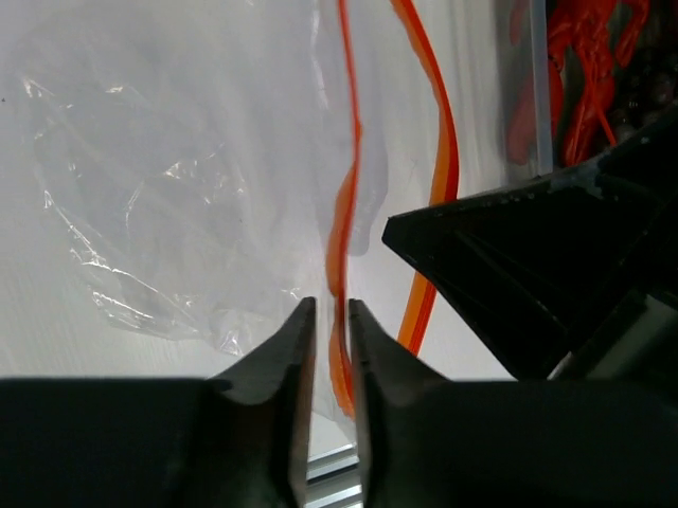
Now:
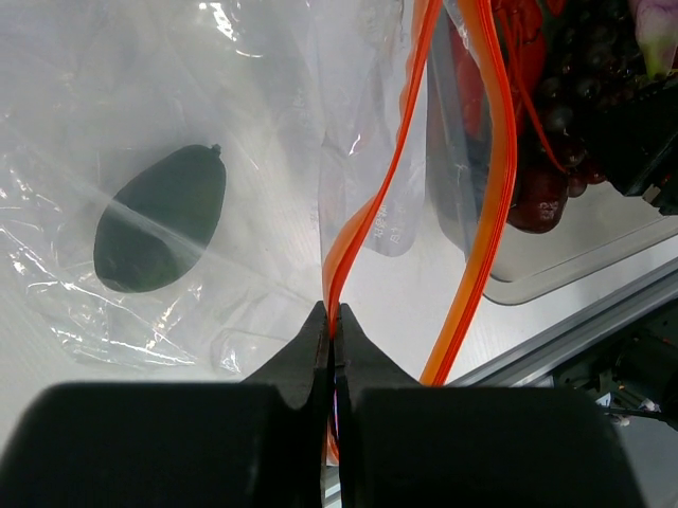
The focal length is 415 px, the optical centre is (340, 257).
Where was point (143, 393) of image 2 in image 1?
on the gripper
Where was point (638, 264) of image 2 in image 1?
out of view
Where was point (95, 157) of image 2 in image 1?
[249, 111]
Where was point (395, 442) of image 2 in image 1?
on the gripper
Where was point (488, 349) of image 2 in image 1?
hidden
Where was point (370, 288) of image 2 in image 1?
hidden
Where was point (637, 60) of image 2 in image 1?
out of view
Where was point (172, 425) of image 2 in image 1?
on the gripper
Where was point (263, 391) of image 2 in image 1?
on the gripper
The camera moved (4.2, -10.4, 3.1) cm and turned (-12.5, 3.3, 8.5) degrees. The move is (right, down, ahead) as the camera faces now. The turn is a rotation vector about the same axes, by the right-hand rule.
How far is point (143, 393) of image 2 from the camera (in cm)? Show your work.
Same point in image 1: it moves with the camera, so can't triangulate
Estimated depth ≈ 3.4 cm
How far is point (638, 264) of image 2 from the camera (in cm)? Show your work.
Same point in image 1: out of view, so can't triangulate
Estimated depth ≈ 43.8 cm
